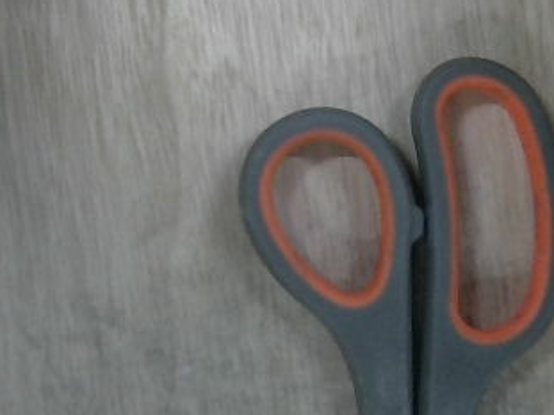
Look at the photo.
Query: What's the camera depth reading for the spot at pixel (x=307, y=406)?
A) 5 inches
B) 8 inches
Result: B
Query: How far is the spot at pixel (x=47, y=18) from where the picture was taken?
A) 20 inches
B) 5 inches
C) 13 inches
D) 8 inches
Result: D
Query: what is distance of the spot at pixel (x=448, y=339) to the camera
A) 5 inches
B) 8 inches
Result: B
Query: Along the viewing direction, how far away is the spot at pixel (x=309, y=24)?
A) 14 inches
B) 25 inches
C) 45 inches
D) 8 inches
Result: D
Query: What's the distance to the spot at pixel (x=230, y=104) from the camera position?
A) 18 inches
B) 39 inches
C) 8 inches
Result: C
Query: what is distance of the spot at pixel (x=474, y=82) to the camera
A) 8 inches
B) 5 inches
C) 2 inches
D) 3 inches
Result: A
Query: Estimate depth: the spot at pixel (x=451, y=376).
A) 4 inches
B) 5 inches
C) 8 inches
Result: C
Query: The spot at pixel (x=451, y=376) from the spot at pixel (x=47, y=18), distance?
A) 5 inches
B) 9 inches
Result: A
